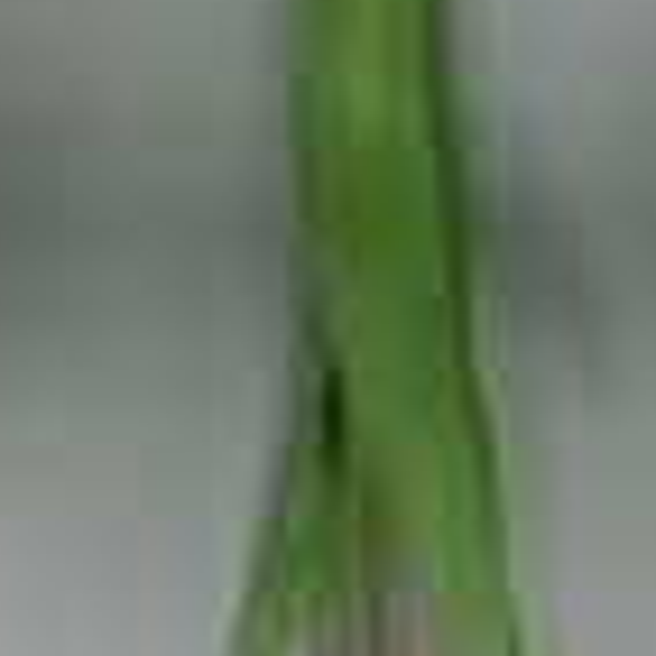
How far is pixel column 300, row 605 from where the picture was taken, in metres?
0.191 m
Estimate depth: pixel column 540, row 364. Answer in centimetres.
18.0 cm
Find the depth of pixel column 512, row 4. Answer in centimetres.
16.5 cm
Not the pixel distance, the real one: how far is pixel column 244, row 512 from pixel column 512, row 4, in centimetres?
7.6 cm
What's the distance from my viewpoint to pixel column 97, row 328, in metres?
0.183 m
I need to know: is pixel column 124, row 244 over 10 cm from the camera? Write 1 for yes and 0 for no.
1
